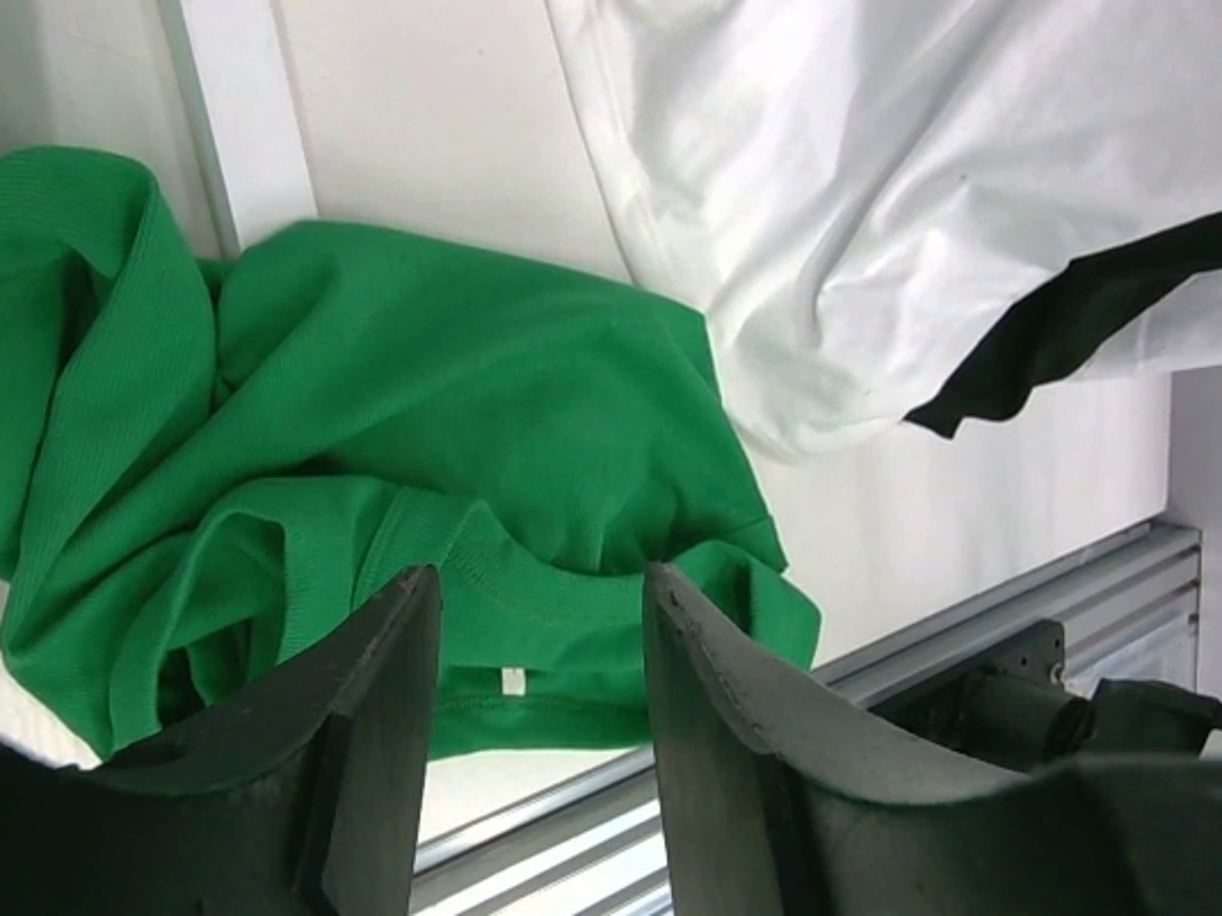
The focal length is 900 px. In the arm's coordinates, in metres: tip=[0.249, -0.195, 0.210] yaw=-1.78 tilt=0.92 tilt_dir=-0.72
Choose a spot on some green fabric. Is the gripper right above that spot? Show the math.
Green fabric: at (197, 455)
Where the gripper would land: (299, 498)
Error right in the image ≈ -0.023 m
Error up in the image ≈ 0.012 m
Image right, in the arm's axes = (cos(yaw), sin(yaw)) = (cos(-1.78), sin(-1.78)) = (-0.208, -0.978)
Image up, in the arm's axes = (-sin(yaw), cos(yaw)) = (0.978, -0.208)
Move = error right * image right + error up * image up = -0.023 * (-0.208, -0.978) + 0.012 * (0.978, -0.208) = (0.017, 0.020) m
New position = tip + move = (0.249, -0.195) + (0.017, 0.020) = (0.266, -0.175) m
Length of the move = sqrt(0.017^2 + 0.020^2) = 0.026 m
Lined up (within 0.02 m)? 0.026 >= 0.02, so no
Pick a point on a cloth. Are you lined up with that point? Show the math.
Cloth: at (864, 126)
Where the gripper would land: (299, 498)
Error right in the image ≈ 0.244 m
Error up in the image ≈ 0.140 m
Image right, in the arm's axes = (cos(yaw), sin(yaw)) = (cos(-1.78), sin(-1.78)) = (-0.208, -0.978)
Image up, in the arm's axes = (-sin(yaw), cos(yaw)) = (0.978, -0.208)
Move = error right * image right + error up * image up = 0.244 * (-0.208, -0.978) + 0.140 * (0.978, -0.208) = (0.086, -0.268) m
New position = tip + move = (0.249, -0.195) + (0.086, -0.268) = (0.335, -0.463) m
Length of the move = sqrt(0.086^2 + (-0.268)^2) = 0.281 m
Lined up (within 0.02 m)? 0.281 >= 0.02, so no
